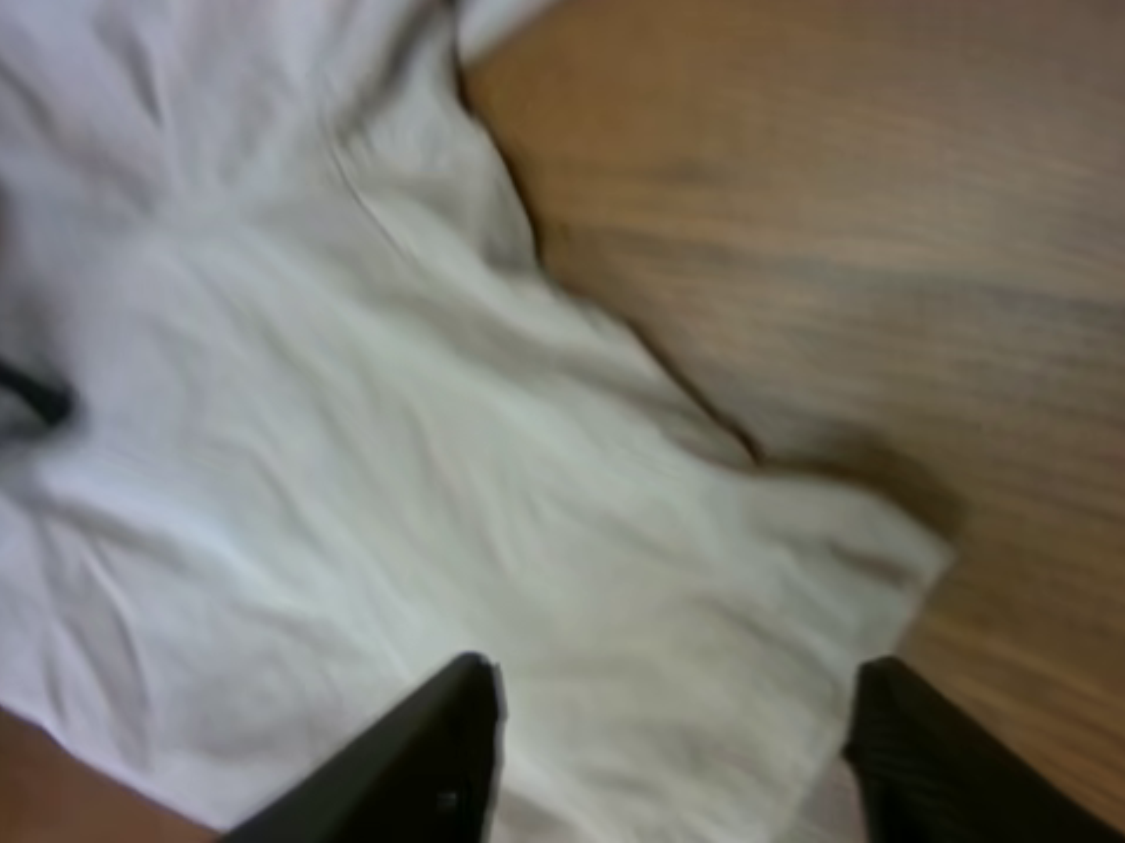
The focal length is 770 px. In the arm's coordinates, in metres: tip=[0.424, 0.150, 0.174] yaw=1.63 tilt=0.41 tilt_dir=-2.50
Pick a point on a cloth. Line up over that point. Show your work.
Cloth: at (386, 470)
Going straight down, the gripper lands at: (798, 472)
Gap right in the picture ≈ -0.170 m
Gap up in the picture ≈ -0.007 m
Picture right, in the arm's axes = (cos(yaw), sin(yaw)) = (cos(1.63), sin(1.63)) = (-0.059, 0.998)
Picture up, in the arm's axes = (-sin(yaw), cos(yaw)) = (-0.998, -0.059)
Move = gap right · picture right + gap up · picture up = -0.170 · (-0.059, 0.998) + (-0.007) · (-0.998, -0.059) = (0.017, -0.169) m
Goal = tip + move = (0.424, 0.150) + (0.017, -0.169) = (0.441, -0.019) m
Distance to move = √(0.017² + (-0.169)²) = 0.170 m
Lined up to begin with (within 0.02 m)? 0.170 ≥ 0.02, so no
